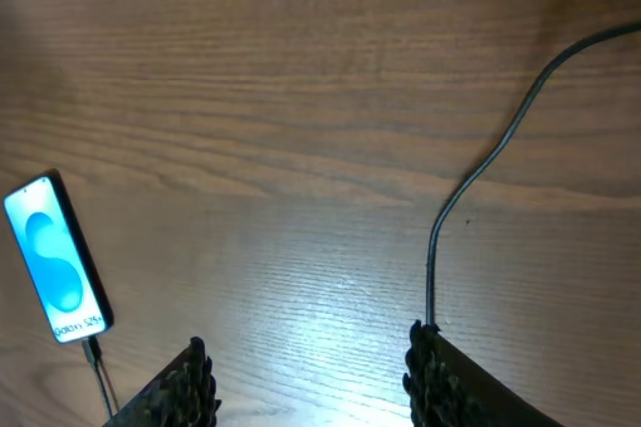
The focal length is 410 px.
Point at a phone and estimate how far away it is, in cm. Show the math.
Pixel: (42, 217)
Opposite edges: (28, 182), (87, 335)
Span in the image = sqrt((87 - 28)^2 + (335 - 182)^2) = 164 px
Actual span ≈ 15.7 cm
Depth = focal length * actual span / span in the image = 410 * 15.7 / 164 = 39.2 cm
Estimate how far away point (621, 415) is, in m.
0.260
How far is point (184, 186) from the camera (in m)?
0.339
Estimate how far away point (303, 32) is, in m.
0.288
